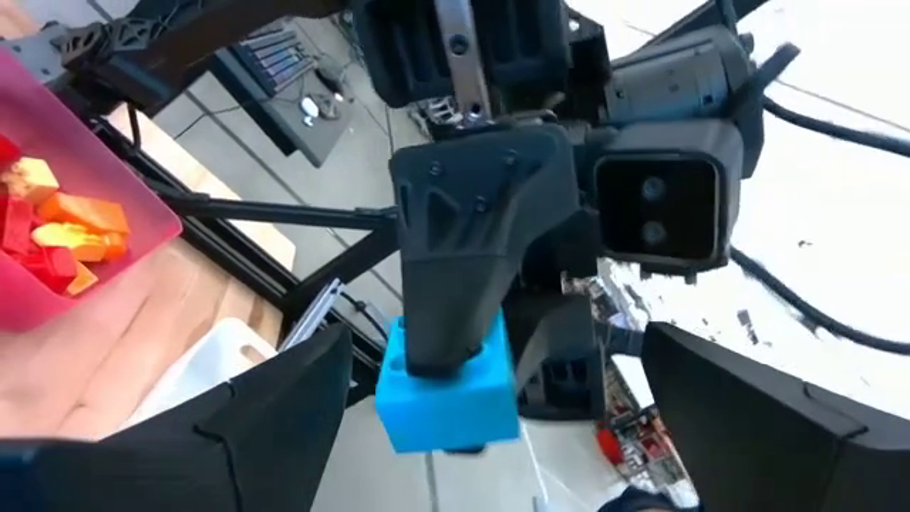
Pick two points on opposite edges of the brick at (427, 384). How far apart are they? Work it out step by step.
Physical span ~ 3.2 cm
Edge pixels: (376, 388), (515, 378)
Span in pixels = sqrt((515 - 376)**2 + (388 - 378)**2) = 139 px
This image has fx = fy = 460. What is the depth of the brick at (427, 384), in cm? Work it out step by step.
Depth = focal length * physical span / span in pixels = 460 * 3.2 / 139 = 10.6 cm
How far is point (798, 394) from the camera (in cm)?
6.9
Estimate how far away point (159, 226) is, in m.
0.515
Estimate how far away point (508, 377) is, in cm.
10.3
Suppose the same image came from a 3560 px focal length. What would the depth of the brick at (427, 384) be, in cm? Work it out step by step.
Depth = focal length * physical span / span in pixels = 3560 * 3.2 / 139 = 82.0 cm
